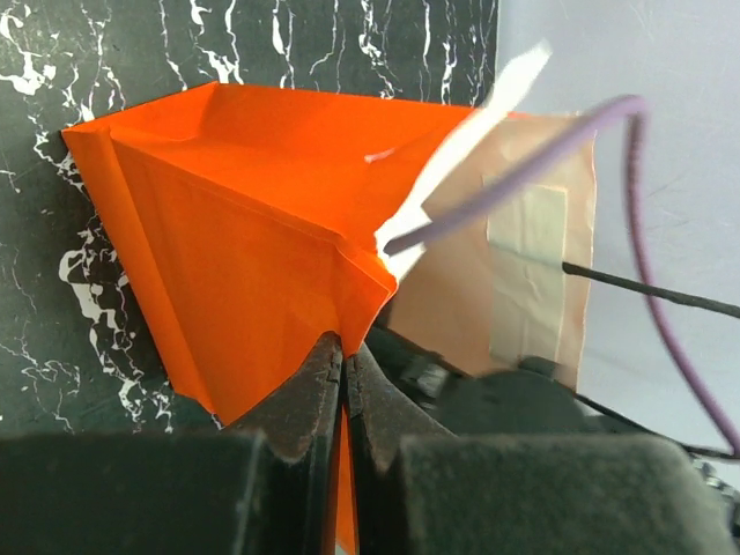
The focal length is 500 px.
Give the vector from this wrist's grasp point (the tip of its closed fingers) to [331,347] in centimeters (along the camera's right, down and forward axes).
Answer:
(-0.2, -0.2, -2.4)

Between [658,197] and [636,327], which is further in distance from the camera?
[636,327]

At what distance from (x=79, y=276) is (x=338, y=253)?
0.252 metres

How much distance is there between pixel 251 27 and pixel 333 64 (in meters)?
0.088

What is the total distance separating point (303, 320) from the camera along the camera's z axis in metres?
0.159

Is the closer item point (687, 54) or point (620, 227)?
point (687, 54)

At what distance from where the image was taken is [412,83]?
1.706ft

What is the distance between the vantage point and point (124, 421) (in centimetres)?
35.7

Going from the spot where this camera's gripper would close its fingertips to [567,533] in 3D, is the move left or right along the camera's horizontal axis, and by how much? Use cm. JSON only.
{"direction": "right", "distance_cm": 2.0}

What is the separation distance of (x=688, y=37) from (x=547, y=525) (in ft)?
2.162

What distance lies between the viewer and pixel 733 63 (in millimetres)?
518

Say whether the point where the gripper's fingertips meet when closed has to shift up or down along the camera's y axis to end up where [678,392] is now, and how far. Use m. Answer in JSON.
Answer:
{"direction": "down", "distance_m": 0.130}

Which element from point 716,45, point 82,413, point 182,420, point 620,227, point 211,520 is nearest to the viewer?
point 211,520

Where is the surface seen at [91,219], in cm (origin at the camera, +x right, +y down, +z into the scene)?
(-17.7, -3.7, 31.0)

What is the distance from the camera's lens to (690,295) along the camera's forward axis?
0.602m

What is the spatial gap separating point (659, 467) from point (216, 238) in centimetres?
17.1

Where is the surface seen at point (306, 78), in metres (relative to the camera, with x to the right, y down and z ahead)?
(-0.053, -0.166, 0.414)

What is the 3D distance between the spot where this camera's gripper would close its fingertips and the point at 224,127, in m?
0.184

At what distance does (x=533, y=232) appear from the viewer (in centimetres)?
24.5

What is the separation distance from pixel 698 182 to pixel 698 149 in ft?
0.116

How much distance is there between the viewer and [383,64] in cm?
48.1

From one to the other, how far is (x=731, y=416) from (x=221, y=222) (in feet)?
2.271

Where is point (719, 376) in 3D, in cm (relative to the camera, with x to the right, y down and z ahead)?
(42.3, 12.0, 61.3)

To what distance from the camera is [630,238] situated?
63.2cm

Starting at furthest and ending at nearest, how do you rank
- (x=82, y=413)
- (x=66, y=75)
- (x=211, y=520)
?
(x=82, y=413) → (x=66, y=75) → (x=211, y=520)

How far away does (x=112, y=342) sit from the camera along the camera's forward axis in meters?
0.338

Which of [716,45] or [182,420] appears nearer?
[182,420]
